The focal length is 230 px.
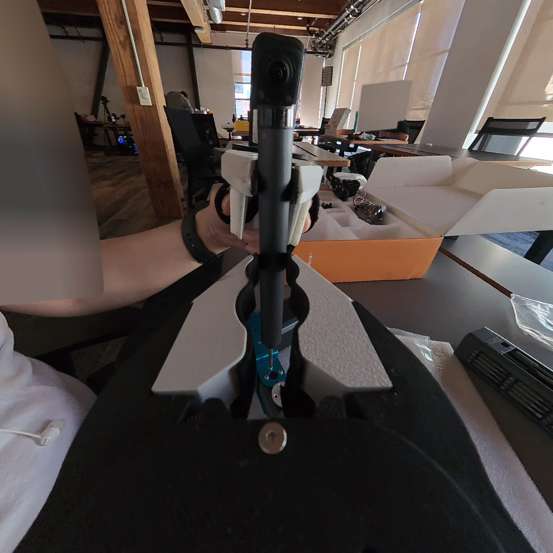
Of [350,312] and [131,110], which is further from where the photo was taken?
[131,110]

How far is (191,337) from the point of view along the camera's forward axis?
7.9 centimetres

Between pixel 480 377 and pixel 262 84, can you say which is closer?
pixel 262 84

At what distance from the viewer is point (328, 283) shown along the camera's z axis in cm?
10.5

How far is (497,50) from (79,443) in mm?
4957

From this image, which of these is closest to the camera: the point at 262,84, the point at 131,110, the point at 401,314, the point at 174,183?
the point at 262,84

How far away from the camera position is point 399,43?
15.314ft

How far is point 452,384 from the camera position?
26.0 centimetres

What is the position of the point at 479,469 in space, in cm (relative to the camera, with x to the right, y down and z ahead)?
(4.3, 4.1, 4.9)

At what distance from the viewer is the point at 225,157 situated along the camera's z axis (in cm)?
14.8

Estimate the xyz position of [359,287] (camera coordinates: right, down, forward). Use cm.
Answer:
(14.6, 2.0, 41.0)

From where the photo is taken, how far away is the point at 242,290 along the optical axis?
0.330 ft

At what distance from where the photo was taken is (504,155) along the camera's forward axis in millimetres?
1749

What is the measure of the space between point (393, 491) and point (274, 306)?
115mm

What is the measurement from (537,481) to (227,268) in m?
0.44

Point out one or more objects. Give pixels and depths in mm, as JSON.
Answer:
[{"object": "worktop", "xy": [419, 296], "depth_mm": 394}, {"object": "timber post", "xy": [140, 113], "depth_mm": 2039}]

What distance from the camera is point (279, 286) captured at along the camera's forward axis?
147 millimetres

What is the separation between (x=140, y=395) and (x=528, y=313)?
1.694 ft
